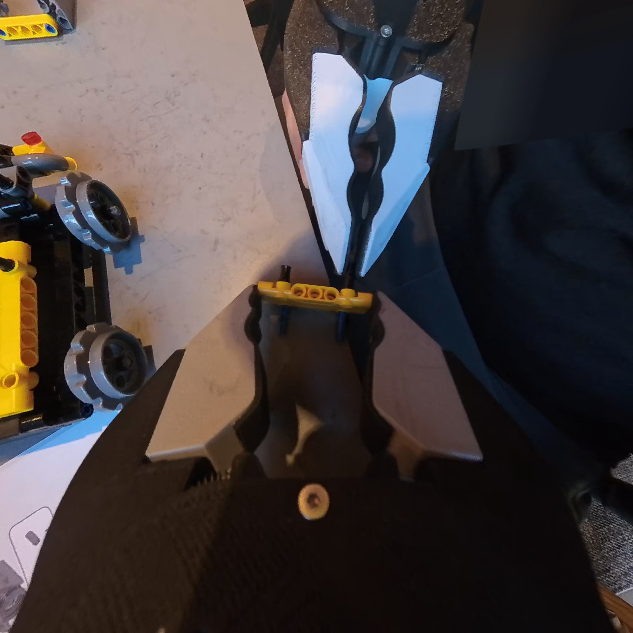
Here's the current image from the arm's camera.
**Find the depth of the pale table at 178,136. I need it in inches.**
6.9

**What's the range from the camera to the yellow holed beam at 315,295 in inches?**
5.3

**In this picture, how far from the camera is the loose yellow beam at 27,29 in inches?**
7.3

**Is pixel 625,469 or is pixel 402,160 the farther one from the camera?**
pixel 625,469

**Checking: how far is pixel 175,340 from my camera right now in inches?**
5.7

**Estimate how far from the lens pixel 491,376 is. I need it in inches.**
9.1

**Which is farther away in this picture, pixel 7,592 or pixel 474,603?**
pixel 7,592

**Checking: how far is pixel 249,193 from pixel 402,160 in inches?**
3.6

